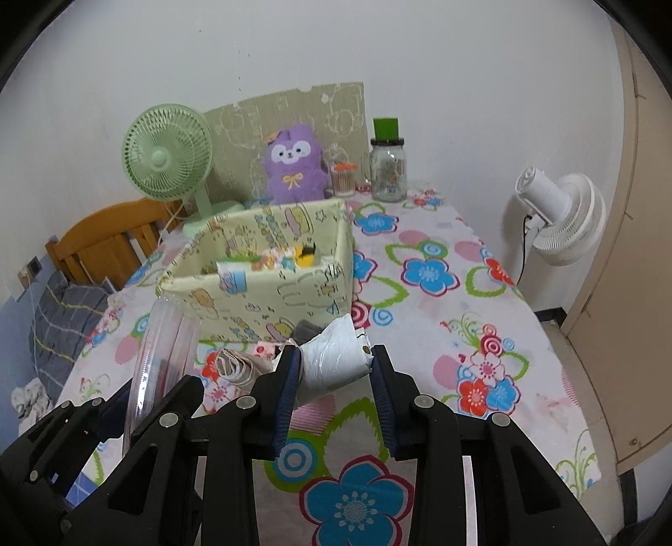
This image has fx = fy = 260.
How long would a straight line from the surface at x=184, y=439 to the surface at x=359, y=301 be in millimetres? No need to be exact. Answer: Around 264 mm
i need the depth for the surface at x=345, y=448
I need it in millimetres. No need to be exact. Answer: Around 181 mm
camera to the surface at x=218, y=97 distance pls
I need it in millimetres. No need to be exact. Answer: Around 477 mm
